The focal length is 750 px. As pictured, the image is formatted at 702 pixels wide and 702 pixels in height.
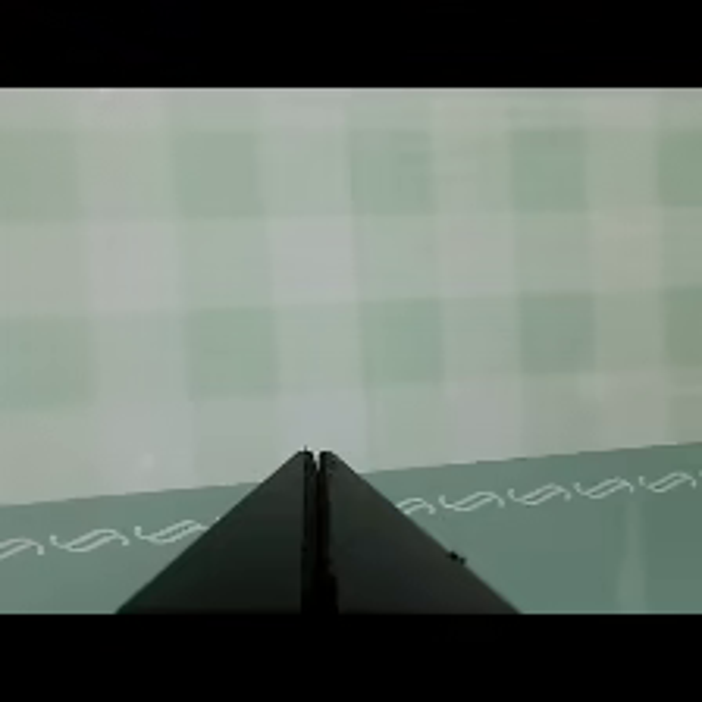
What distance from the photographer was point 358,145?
1.092 feet

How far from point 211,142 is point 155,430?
0.411 feet

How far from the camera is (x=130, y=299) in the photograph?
0.317m

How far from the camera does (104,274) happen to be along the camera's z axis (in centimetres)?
31.5

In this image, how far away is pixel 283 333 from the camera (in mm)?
330

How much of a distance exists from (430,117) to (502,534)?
19.5 cm

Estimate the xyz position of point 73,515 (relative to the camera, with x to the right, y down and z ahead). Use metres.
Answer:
(-0.106, 0.064, 0.316)

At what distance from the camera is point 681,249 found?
0.365 m

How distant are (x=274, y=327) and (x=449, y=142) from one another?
11.6cm

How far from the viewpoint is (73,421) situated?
31.4 centimetres

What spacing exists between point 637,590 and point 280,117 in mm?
281

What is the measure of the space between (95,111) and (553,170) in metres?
0.205

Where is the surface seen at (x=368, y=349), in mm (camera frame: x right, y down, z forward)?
(18, -6, 337)

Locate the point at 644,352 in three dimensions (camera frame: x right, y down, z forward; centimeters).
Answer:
(15.3, -0.5, 36.3)

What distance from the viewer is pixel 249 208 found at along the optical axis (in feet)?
1.066

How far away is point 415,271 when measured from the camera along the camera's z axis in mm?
340

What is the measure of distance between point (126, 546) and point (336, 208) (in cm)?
17.2

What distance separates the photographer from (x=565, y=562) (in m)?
0.360
